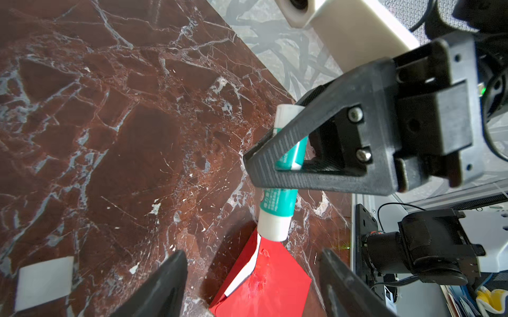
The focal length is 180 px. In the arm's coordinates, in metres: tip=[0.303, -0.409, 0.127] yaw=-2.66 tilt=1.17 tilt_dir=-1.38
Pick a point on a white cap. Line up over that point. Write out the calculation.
White cap: pixel (274, 225)
Where the gripper would land: (187, 273)
Error right in the image ~ 0.016 m
Error up in the image ~ 0.018 m
Image right, in the arm's axes = (cos(yaw), sin(yaw)) = (cos(-2.66), sin(-2.66)) = (-0.886, -0.463)
Image up, in the arm's axes = (-sin(yaw), cos(yaw)) = (0.463, -0.886)
Move = error right * image right + error up * image up = 0.016 * (-0.886, -0.463) + 0.018 * (0.463, -0.886) = (-0.006, -0.023) m
Goal = tip + move = (0.303, -0.409) + (-0.006, -0.023) = (0.297, -0.432) m
Length of the move = sqrt((-0.006)**2 + (-0.023)**2) = 0.024 m
Lined up before the move (within 0.02 m)? 0.024 >= 0.02, so no
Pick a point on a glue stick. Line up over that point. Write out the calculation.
Glue stick: pixel (279, 200)
Where the gripper would land: (187, 273)
Error right in the image ~ 0.013 m
Error up in the image ~ 0.029 m
Image right, in the arm's axes = (cos(yaw), sin(yaw)) = (cos(-2.66), sin(-2.66)) = (-0.886, -0.463)
Image up, in the arm's axes = (-sin(yaw), cos(yaw)) = (0.463, -0.886)
Move = error right * image right + error up * image up = 0.013 * (-0.886, -0.463) + 0.029 * (0.463, -0.886) = (0.002, -0.032) m
Goal = tip + move = (0.303, -0.409) + (0.002, -0.032) = (0.305, -0.441) m
Length of the move = sqrt(0.002**2 + (-0.032)**2) = 0.032 m
Lined up before the move (within 0.02 m)? 0.032 >= 0.02, so no
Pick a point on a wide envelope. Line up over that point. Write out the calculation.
Wide envelope: pixel (265, 286)
Where the gripper would land: (187, 273)
Error right in the image ~ 0.094 m
Error up in the image ~ -0.010 m
Image right, in the arm's axes = (cos(yaw), sin(yaw)) = (cos(-2.66), sin(-2.66)) = (-0.886, -0.463)
Image up, in the arm's axes = (-sin(yaw), cos(yaw)) = (0.463, -0.886)
Move = error right * image right + error up * image up = 0.094 * (-0.886, -0.463) + (-0.010) * (0.463, -0.886) = (-0.088, -0.035) m
Goal = tip + move = (0.303, -0.409) + (-0.088, -0.035) = (0.215, -0.444) m
Length of the move = sqrt((-0.088)**2 + (-0.035)**2) = 0.095 m
Lined up before the move (within 0.02 m)? 0.095 >= 0.02, so no
